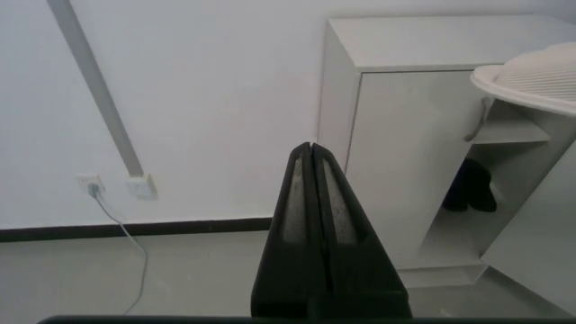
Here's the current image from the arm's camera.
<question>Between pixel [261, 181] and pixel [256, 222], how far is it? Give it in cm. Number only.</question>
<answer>20.1</answer>
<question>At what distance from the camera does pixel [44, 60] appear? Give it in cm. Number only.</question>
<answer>66.4</answer>
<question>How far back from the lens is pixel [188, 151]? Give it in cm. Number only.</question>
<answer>84.5</answer>
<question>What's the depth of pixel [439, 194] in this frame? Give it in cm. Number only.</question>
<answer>63.3</answer>
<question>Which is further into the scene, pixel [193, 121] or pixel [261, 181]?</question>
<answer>pixel [261, 181]</answer>
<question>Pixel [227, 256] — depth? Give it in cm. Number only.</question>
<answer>101.9</answer>
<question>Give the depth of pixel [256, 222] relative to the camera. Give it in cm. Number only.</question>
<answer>106.4</answer>
